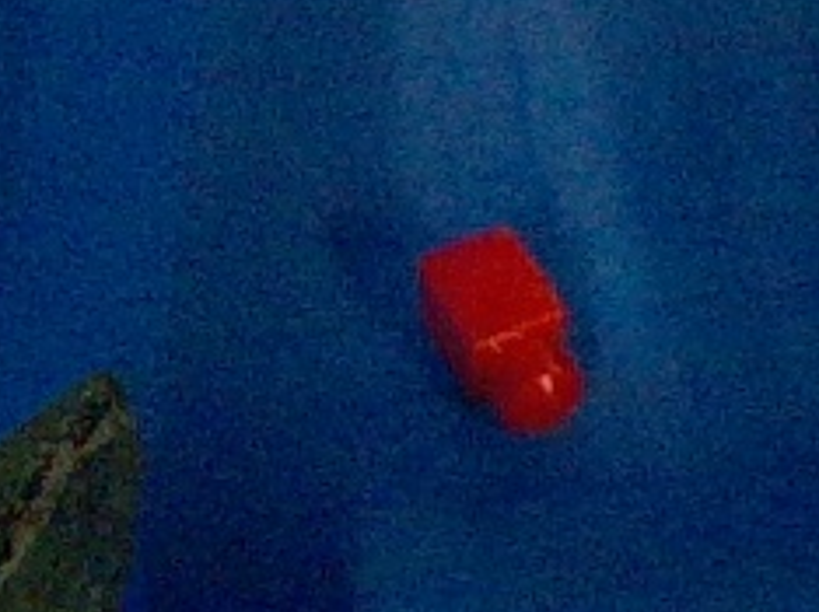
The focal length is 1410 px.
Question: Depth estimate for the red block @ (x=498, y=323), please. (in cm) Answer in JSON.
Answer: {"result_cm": 40.2}

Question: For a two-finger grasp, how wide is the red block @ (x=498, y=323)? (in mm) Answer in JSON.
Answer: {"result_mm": 39}

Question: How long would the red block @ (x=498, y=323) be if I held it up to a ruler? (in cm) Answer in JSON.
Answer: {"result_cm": 6.3}

